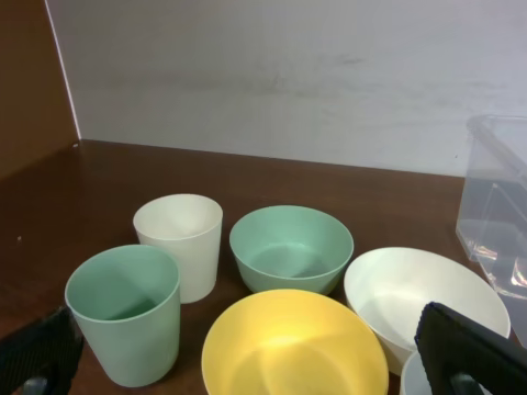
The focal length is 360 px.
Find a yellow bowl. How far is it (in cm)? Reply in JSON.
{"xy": [291, 346], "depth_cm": 28.7}
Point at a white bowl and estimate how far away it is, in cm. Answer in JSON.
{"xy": [399, 279], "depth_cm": 34.1}
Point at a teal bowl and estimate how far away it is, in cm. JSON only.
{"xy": [291, 241], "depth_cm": 40.9}
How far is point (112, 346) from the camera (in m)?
0.228
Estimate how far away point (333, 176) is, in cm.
57.8
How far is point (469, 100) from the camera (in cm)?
52.1
